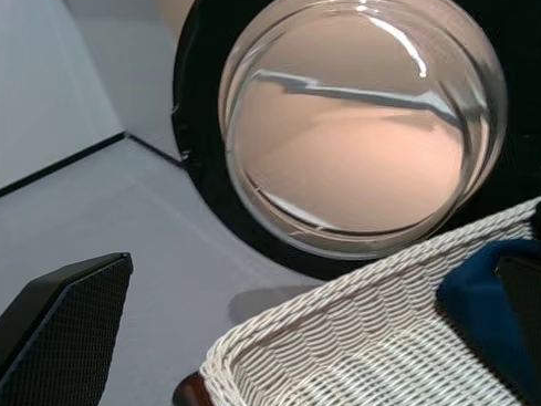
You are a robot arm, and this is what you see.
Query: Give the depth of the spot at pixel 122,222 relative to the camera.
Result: roughly 128.9 centimeters
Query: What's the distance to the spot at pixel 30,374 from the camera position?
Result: roughly 6.6 centimeters
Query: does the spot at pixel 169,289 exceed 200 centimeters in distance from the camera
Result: no
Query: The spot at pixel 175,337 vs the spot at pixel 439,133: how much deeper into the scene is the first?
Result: roughly 45.6 centimeters
